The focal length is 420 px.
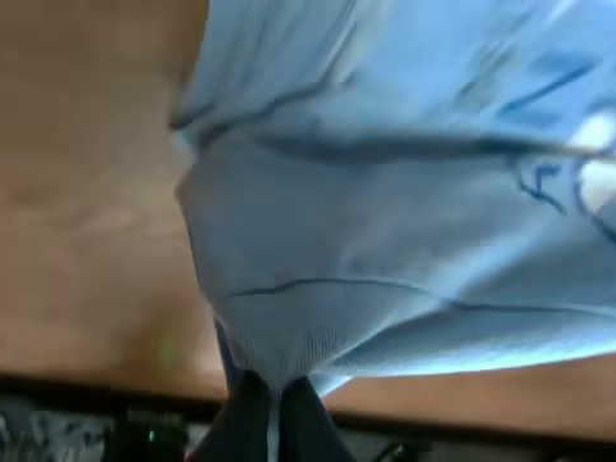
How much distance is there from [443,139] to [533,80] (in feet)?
0.15

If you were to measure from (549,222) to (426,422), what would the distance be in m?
0.27

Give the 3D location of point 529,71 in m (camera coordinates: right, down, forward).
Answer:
(0.102, -0.074, 0.200)

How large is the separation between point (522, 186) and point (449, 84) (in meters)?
0.07

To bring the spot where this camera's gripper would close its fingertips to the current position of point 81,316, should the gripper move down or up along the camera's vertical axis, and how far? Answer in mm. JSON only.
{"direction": "down", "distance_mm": 28}

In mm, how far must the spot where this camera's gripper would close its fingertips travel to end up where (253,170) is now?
129

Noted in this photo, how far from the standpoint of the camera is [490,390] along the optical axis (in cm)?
39.5

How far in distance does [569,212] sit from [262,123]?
18.1 cm

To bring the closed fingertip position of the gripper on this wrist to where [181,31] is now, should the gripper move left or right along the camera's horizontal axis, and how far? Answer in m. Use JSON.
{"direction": "left", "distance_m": 0.046}

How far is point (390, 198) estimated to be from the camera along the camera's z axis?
21.7 cm

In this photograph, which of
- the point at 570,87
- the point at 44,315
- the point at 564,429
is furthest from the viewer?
the point at 564,429

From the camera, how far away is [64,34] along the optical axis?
0.556 feet

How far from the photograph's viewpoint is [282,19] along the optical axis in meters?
0.17

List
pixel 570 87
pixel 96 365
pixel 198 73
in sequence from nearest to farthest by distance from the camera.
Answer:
pixel 198 73, pixel 570 87, pixel 96 365

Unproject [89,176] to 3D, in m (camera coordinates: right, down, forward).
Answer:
(-0.118, -0.029, 0.216)

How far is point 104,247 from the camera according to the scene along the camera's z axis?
0.25 meters

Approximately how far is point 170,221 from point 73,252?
69mm

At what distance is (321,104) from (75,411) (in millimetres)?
317

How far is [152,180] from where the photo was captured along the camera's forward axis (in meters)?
0.22

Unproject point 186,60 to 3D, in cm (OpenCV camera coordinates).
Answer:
(-5.4, -7.6, 18.2)

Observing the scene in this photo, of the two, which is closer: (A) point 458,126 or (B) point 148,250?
(A) point 458,126

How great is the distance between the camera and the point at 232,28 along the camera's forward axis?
0.573 feet

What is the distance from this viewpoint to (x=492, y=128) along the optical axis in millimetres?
219

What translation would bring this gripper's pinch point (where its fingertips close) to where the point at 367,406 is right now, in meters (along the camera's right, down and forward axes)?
(0.064, 0.132, 0.305)

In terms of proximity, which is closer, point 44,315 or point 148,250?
point 148,250

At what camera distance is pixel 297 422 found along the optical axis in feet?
0.21

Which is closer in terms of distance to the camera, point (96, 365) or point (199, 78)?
point (199, 78)
